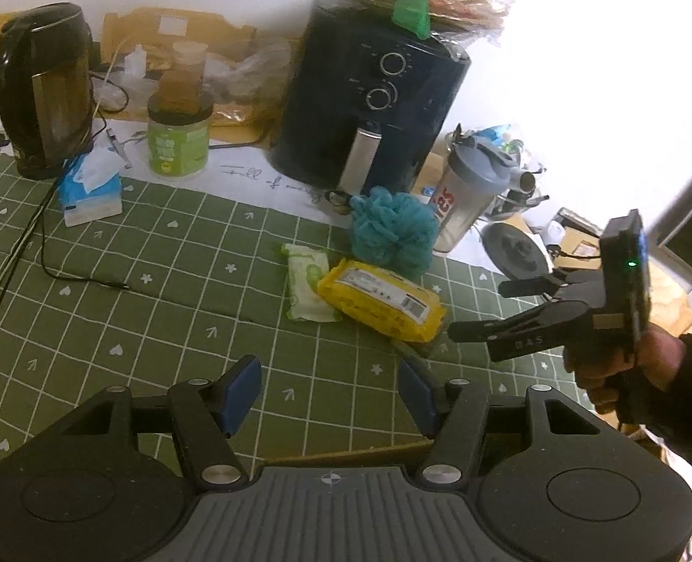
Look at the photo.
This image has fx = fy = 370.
(1) depth of the spot at pixel <138, 195>
[meters]
Solution: 0.475
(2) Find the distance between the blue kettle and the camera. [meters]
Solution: Not in view.
(3) Where in the image can you see a kettle?
Solution: <46, 89>
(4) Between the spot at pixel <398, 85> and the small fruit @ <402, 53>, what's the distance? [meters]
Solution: Not in this picture.
